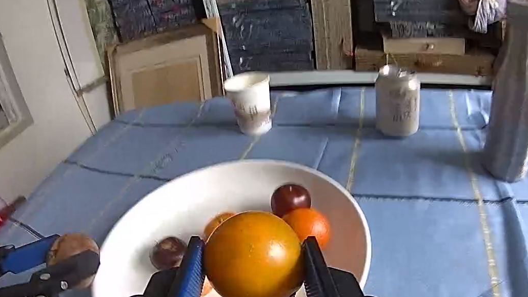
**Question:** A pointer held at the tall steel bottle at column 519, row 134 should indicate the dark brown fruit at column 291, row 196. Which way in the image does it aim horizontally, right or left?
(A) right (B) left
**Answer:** (B) left

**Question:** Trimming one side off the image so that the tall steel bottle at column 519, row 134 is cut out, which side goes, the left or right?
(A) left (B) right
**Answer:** (B) right

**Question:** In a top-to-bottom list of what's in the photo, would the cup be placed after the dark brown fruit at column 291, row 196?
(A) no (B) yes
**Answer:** (A) no

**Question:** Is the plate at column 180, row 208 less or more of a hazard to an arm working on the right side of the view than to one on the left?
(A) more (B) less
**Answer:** (B) less

